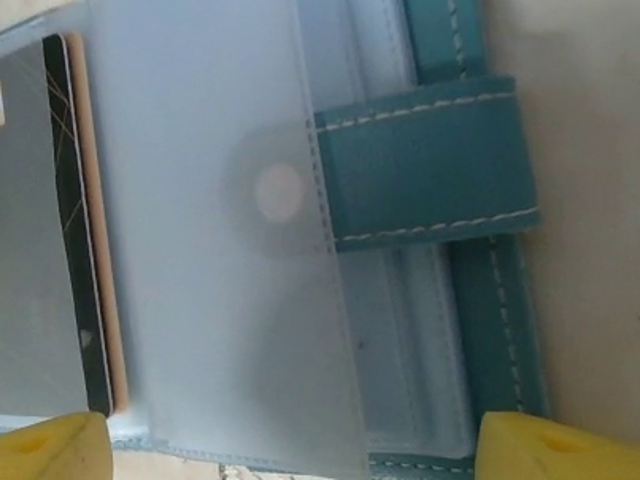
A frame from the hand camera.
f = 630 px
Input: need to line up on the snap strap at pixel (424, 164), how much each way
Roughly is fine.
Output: 0.02 m to the right, then 0.04 m up.
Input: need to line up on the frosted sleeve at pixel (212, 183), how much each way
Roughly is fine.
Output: 0.01 m to the left, then 0.03 m up.
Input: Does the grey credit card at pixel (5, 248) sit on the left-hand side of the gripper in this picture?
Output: Yes.
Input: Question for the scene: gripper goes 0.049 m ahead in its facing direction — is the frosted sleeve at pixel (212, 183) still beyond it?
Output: No.
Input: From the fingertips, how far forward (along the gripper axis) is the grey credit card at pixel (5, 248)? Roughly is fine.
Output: 0.06 m.
